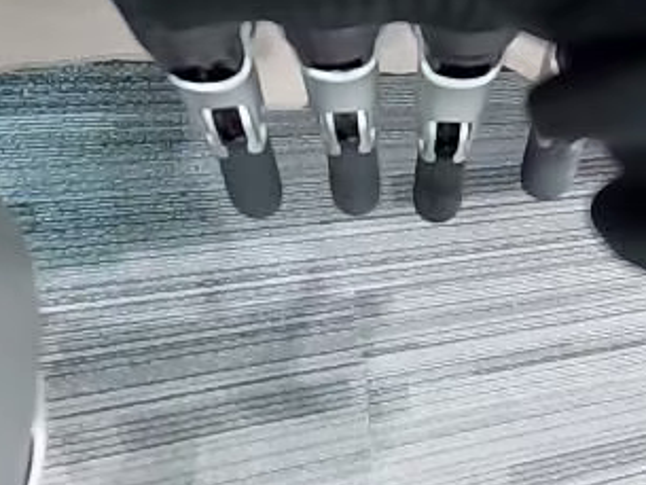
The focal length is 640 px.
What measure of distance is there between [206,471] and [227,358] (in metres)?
0.096

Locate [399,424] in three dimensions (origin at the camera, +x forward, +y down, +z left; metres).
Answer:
(0.578, 0.166, -0.070)

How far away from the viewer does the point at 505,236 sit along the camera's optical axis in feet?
1.940

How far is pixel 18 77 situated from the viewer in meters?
0.529

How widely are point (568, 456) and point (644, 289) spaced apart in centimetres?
18.2

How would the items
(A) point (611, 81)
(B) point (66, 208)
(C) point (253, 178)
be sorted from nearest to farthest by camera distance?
(A) point (611, 81) → (C) point (253, 178) → (B) point (66, 208)

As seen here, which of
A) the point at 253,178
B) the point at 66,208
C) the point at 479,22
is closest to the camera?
the point at 479,22

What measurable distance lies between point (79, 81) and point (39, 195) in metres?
0.098

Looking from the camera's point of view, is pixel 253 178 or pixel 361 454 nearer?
pixel 253 178

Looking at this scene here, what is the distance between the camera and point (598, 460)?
0.610m

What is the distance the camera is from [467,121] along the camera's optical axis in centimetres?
17.6

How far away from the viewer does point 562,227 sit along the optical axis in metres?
0.601

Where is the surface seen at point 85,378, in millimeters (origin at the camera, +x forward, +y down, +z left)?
(539, 110, 191)

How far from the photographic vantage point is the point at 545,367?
60.0 centimetres

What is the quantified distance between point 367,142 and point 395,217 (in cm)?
39.1

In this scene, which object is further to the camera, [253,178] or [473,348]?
[473,348]

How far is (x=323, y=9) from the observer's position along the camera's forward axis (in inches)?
3.36

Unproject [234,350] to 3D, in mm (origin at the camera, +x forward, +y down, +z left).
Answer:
(556, 93, 75)

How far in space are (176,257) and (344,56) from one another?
427mm

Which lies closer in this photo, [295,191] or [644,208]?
[644,208]

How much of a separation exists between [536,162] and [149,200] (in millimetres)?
396

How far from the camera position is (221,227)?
0.553 meters

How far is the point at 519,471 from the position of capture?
59.7 cm
